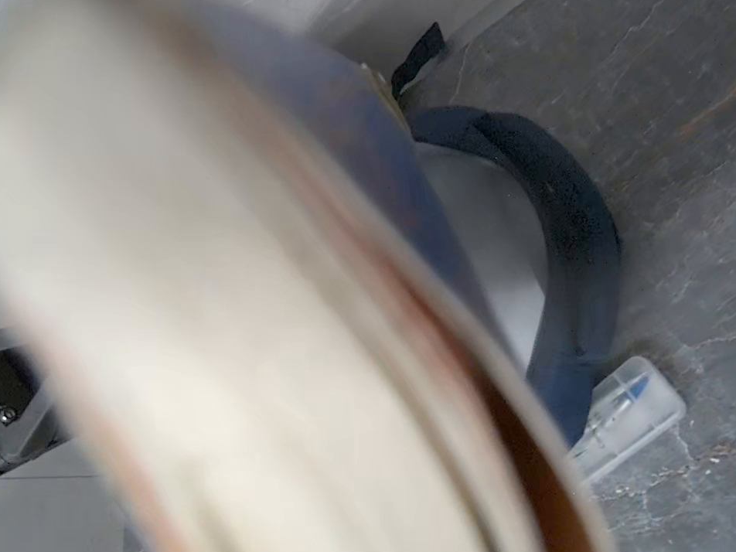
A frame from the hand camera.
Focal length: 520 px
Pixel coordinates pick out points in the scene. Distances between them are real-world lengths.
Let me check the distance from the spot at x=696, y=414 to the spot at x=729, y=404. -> roughly 1.8 cm
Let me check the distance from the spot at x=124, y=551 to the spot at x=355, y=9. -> roughly 75.2 cm
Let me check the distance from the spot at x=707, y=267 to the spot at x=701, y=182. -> roughly 5.1 cm
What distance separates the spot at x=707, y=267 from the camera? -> Roughly 30.3 cm.
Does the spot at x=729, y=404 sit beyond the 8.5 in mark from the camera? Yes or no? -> Yes
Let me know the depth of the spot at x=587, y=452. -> Close to 32.2 cm.
